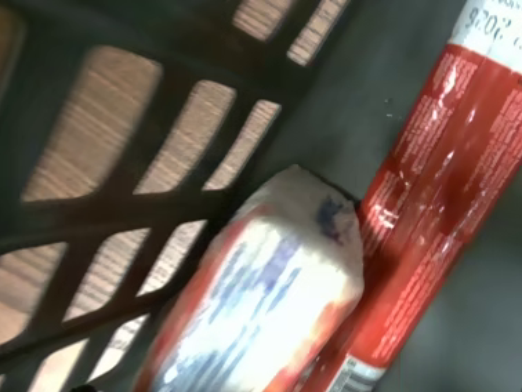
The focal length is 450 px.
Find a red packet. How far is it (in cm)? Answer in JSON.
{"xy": [461, 179], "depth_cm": 10.9}
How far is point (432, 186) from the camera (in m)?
0.110
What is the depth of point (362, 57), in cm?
11.5
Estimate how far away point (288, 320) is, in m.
0.086
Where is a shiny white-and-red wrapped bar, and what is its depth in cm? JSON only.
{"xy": [248, 331], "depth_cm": 8.9}
